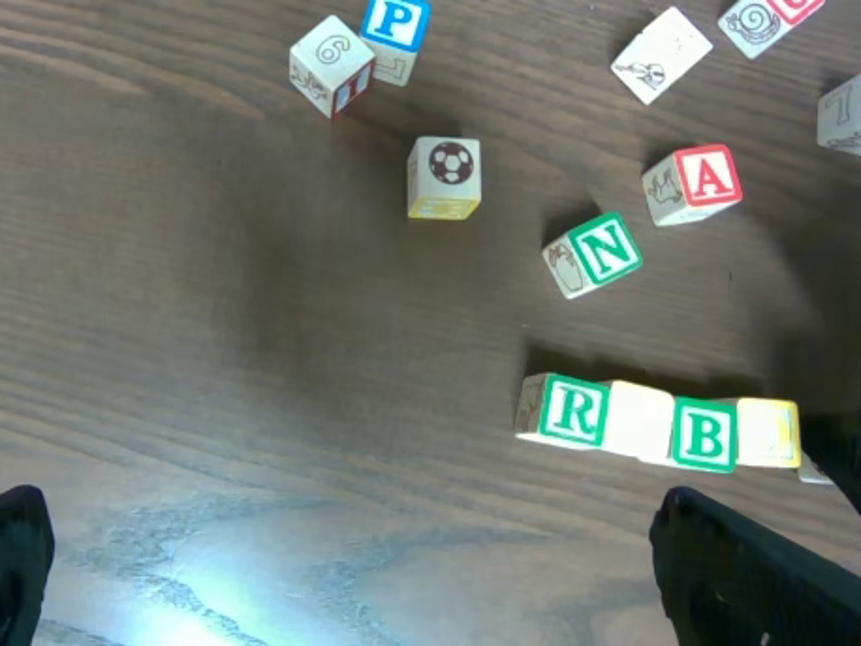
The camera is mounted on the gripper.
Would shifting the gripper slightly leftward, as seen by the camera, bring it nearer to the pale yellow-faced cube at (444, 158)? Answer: No.
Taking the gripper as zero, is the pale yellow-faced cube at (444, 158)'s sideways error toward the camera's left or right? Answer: Right.
